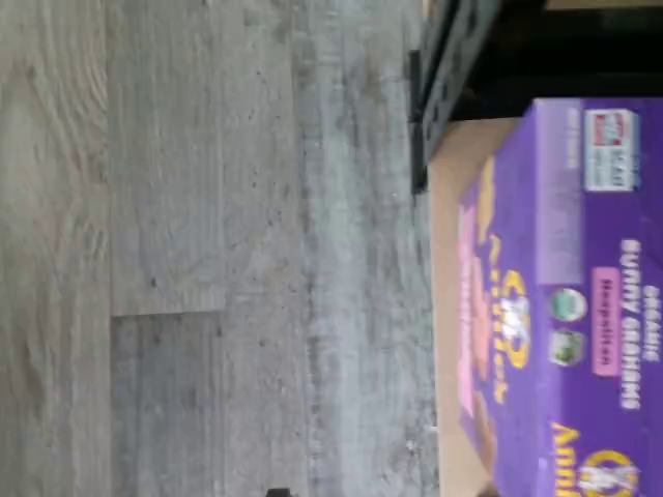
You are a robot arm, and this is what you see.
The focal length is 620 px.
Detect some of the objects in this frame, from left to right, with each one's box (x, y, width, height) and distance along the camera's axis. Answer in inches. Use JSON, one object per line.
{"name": "black metal shelf", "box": [409, 0, 254, 193], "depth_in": 9.1}
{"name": "purple cracker box", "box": [458, 99, 205, 398], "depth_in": 7.3}

